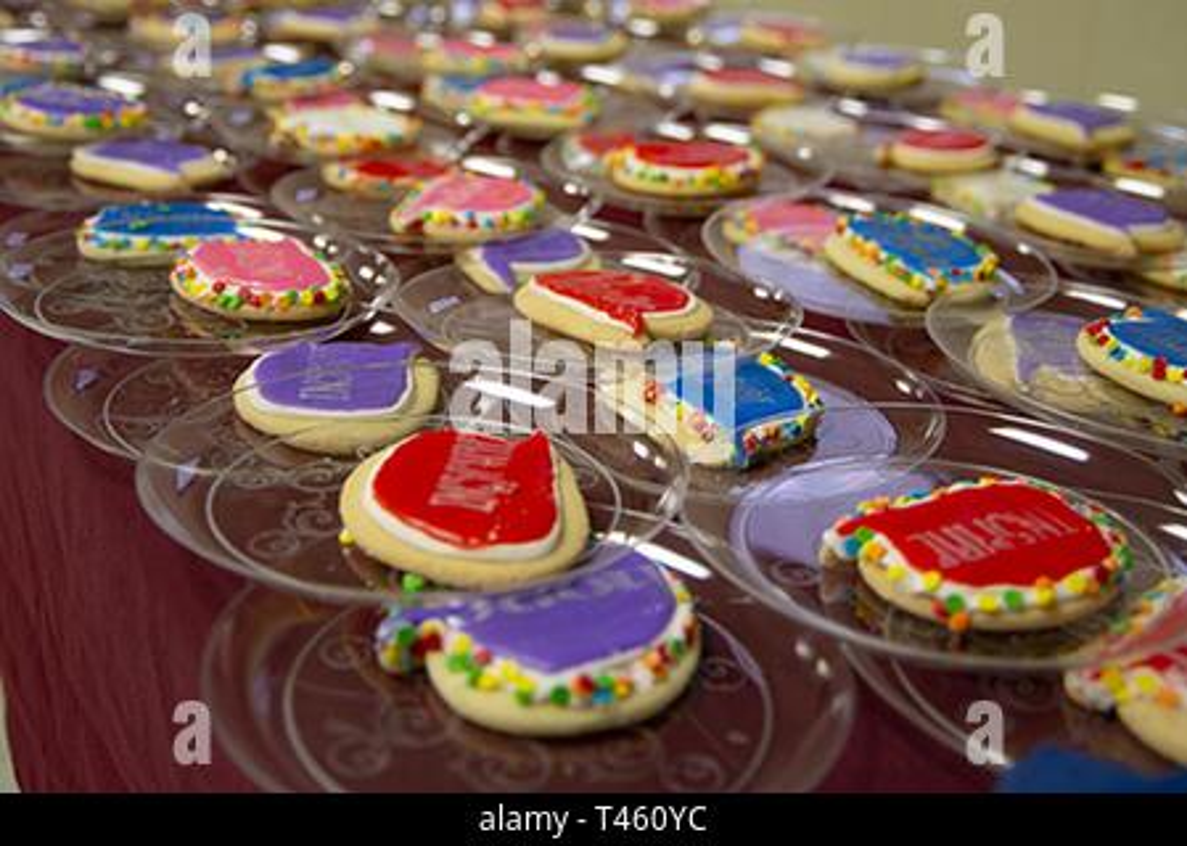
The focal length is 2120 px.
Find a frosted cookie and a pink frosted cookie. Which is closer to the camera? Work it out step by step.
Frosted cookie: at (556, 651), depth: about 58.0 cm
Pink frosted cookie: at (260, 281), depth: about 79.1 cm
Depths: 58.0 < 79.1
Closer: frosted cookie
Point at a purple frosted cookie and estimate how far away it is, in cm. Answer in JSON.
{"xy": [152, 165], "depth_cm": 95.3}
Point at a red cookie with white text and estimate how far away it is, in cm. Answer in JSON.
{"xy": [984, 556], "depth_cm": 61.9}
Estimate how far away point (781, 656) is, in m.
0.599
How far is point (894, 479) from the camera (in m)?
0.683
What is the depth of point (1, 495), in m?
0.814
